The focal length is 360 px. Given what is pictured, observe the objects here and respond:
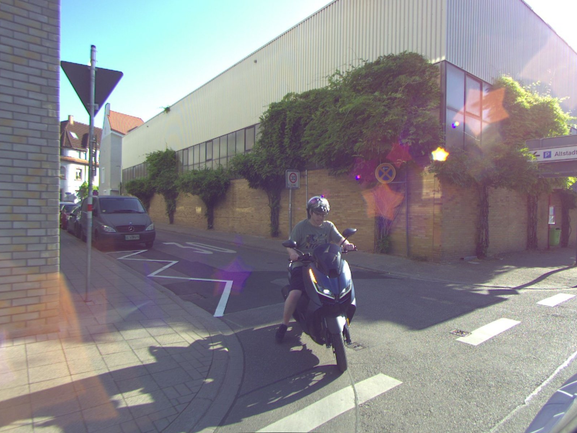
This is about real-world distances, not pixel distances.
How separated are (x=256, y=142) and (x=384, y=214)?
22.1ft

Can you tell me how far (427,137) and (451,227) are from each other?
2612mm

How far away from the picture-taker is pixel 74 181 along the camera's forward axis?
5584 cm

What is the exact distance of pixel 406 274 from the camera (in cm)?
867

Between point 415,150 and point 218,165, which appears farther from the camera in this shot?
point 218,165

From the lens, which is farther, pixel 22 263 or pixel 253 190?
pixel 253 190

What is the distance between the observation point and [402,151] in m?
10.6

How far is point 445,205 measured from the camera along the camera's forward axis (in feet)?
32.9

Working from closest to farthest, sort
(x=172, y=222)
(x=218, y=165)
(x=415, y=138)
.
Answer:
1. (x=415, y=138)
2. (x=218, y=165)
3. (x=172, y=222)

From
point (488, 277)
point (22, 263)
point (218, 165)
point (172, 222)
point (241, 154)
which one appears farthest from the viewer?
point (172, 222)

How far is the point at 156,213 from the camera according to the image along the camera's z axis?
2945 cm

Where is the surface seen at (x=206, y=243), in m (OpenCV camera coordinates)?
(-3.39, 1.05, 14.66)

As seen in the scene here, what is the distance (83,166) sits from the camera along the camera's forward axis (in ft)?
188

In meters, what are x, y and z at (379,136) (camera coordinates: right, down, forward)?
(2.38, -2.02, 9.47)

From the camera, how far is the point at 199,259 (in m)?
10.0

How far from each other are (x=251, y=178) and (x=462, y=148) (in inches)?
347

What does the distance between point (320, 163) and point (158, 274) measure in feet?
23.2

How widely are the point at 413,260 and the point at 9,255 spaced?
911 cm

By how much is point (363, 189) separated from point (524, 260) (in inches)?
201

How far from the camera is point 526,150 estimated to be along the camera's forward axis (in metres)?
10.1

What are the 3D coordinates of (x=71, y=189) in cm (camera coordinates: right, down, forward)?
(-3403, -411, 5537)

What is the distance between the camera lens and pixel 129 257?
33.7 ft
